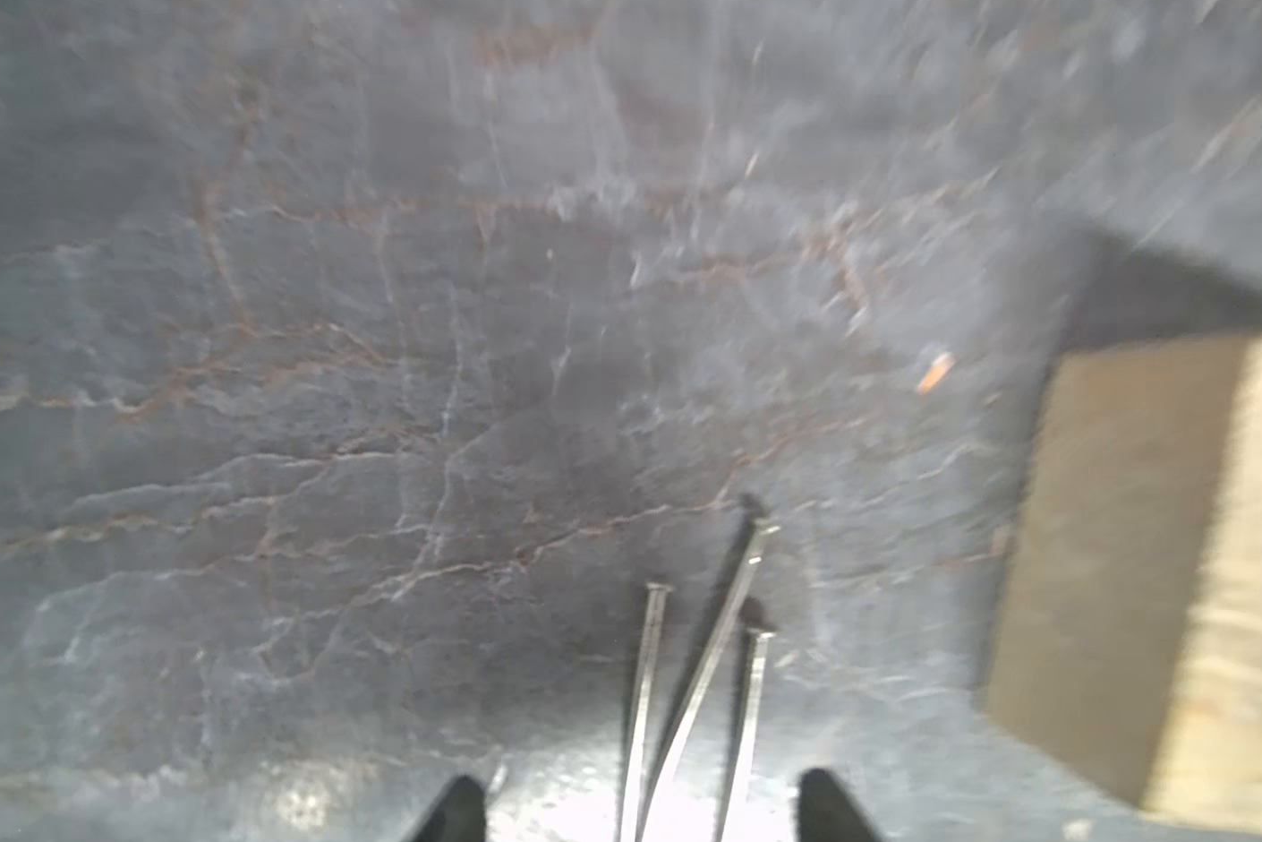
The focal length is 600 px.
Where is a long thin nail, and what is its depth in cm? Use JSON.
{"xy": [764, 527], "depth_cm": 12.4}
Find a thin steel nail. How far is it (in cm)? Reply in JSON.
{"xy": [657, 590], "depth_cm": 12.0}
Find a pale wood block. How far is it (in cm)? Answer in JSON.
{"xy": [1241, 647], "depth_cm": 10.1}
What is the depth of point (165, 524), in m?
0.101
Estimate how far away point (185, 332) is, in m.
0.100
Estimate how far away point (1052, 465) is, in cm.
13.2
